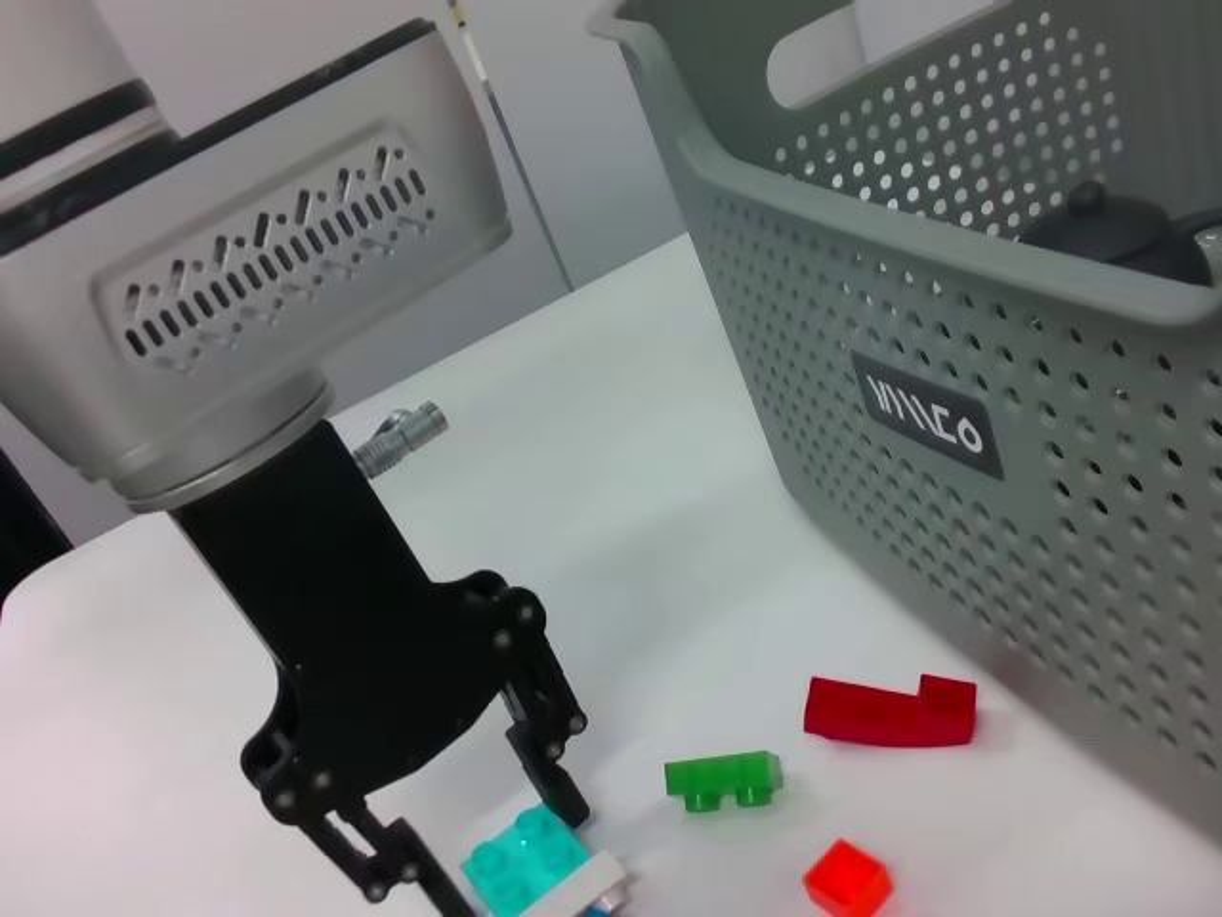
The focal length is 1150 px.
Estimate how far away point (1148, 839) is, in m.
0.288
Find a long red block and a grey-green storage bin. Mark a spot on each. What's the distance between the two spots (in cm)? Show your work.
Long red block: at (846, 711), depth ~ 34.0 cm
Grey-green storage bin: at (1045, 530), depth ~ 26.6 cm
Gap in the image plane ~ 6.5 cm
Depth gap = 34.0 - 26.6 = 7.4 cm
Distance = sqrt(gap in the image plane**2 + depth gap**2) = sqrt(6.5**2 + 7.4**2) = 9.8 cm
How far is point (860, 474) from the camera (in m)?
0.347
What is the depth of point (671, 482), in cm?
49.6
